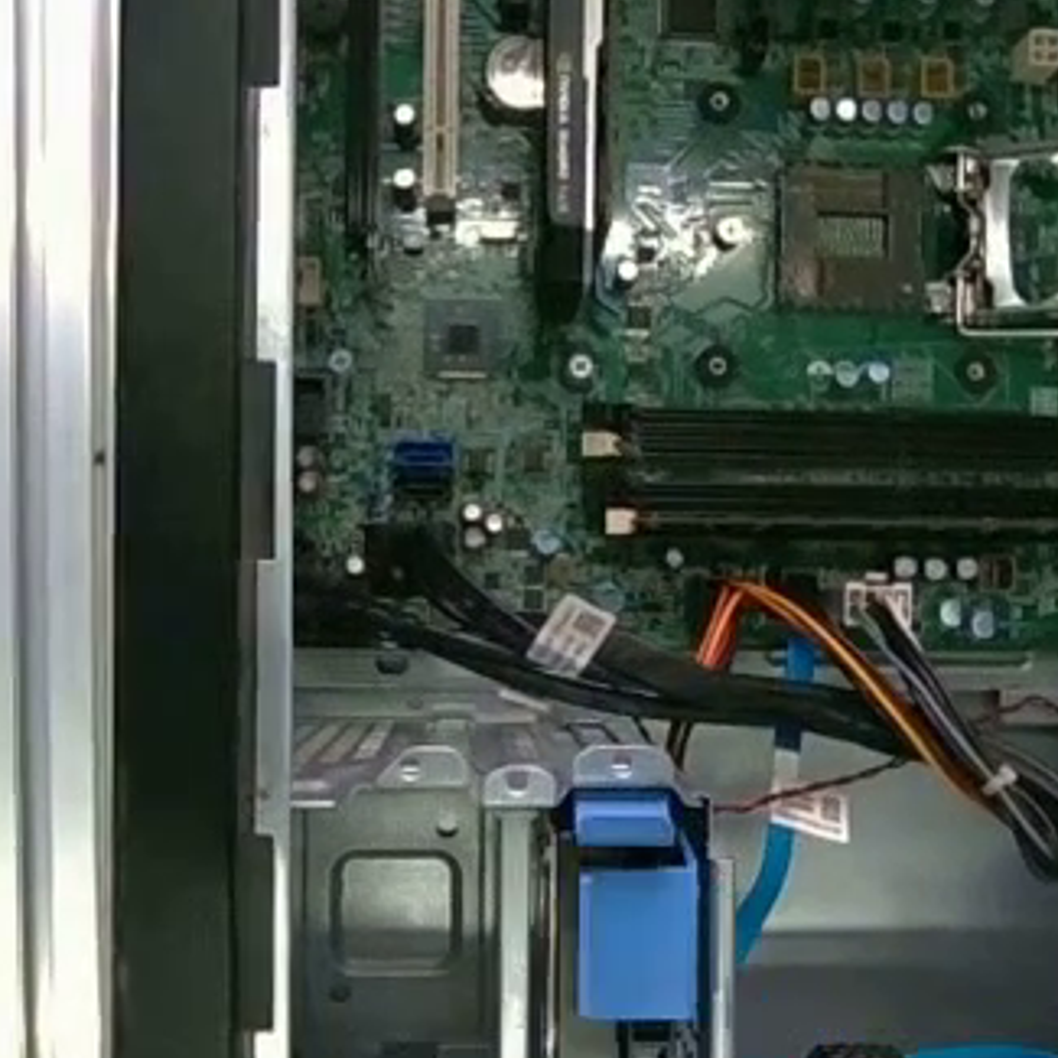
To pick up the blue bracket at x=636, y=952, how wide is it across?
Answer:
approximately 0.020 m
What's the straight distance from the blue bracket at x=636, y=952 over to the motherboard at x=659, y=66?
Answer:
approximately 0.255 m
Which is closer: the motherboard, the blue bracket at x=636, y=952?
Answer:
the blue bracket
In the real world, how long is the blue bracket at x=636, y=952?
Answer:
approximately 0.040 m
